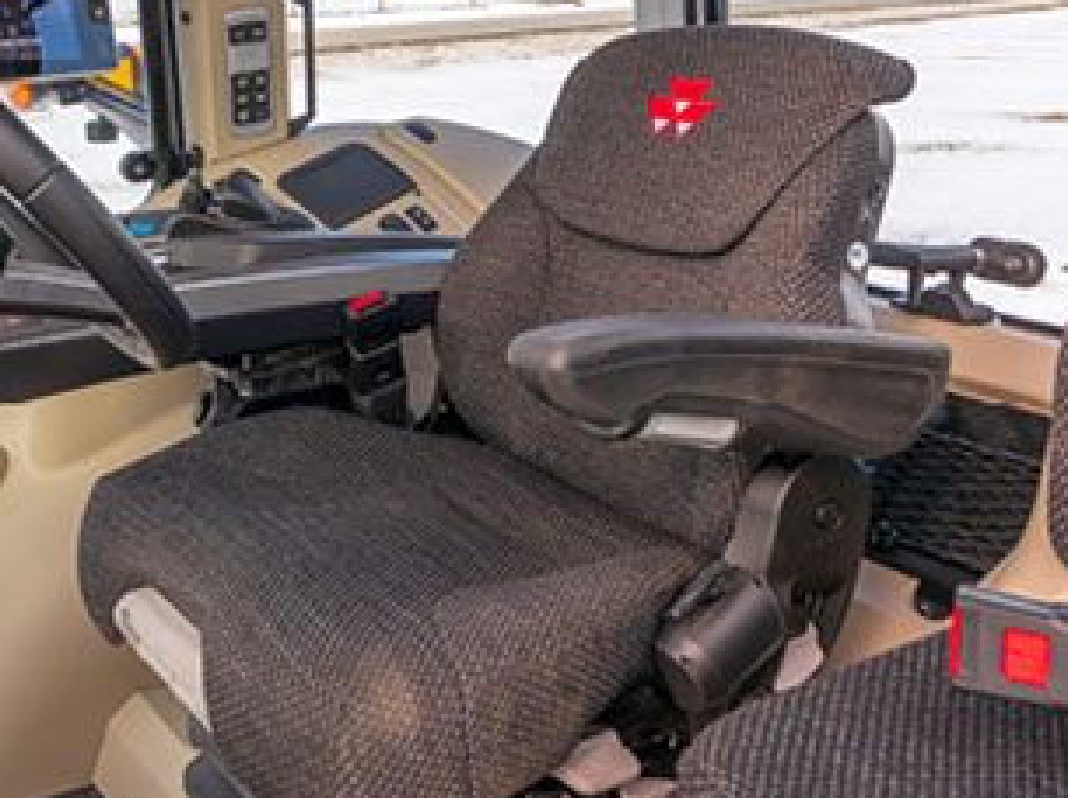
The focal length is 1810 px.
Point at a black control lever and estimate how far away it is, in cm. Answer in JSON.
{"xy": [954, 271], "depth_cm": 150.2}
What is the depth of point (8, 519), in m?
1.739
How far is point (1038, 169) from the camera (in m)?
1.699
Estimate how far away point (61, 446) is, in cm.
176.7
